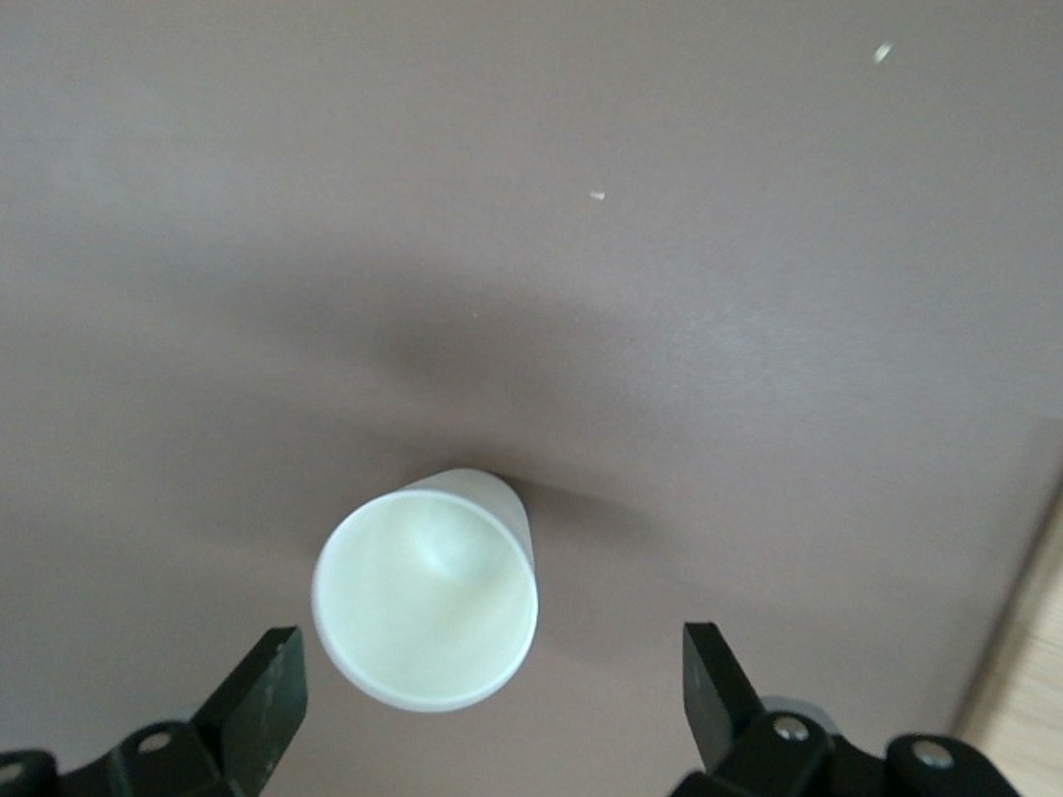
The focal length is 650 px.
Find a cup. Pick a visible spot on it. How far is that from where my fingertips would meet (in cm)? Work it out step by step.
Where the fingertips would meet: at (493, 635), depth ≈ 16.4 cm
Cup: at (427, 588), depth ≈ 27.3 cm
Forward = object depth − fingertip depth = 27.3 − 16.4 = 10.9 cm
Right of the fingertips ≈ -3.5 cm
Down from the fingertips ≈ 2.0 cm
Distance = √(forward² + right² + down²) = √(10.9² + (-3.5)² + 2.0²) = 11.6 cm
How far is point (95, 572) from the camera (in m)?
0.310
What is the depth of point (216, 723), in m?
0.113
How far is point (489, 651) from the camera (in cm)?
23.4
